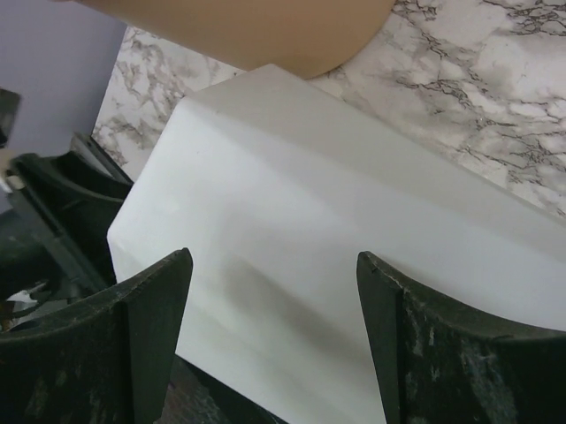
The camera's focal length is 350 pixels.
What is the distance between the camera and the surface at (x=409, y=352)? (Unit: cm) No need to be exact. Somewhere near 9 cm.
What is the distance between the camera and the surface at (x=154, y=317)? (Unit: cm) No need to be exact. Somewhere near 11 cm.
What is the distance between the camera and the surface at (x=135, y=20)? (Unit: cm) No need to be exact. Somewhere near 20 cm.
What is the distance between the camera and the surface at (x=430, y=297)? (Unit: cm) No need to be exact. Somewhere near 9 cm.
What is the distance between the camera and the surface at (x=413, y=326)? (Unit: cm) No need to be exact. Somewhere near 8 cm.
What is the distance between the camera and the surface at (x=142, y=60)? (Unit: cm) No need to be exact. Somewhere near 51 cm.
